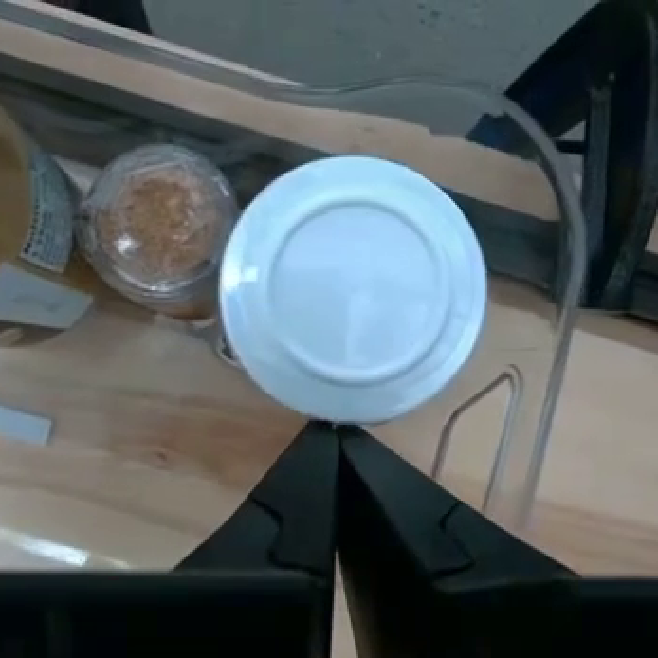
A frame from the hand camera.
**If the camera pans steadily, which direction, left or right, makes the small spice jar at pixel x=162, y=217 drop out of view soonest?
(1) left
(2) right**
2

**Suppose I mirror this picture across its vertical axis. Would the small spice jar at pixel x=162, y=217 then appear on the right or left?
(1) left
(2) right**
2

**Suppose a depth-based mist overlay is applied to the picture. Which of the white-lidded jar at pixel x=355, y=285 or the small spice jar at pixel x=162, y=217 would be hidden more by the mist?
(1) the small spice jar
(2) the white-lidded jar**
1

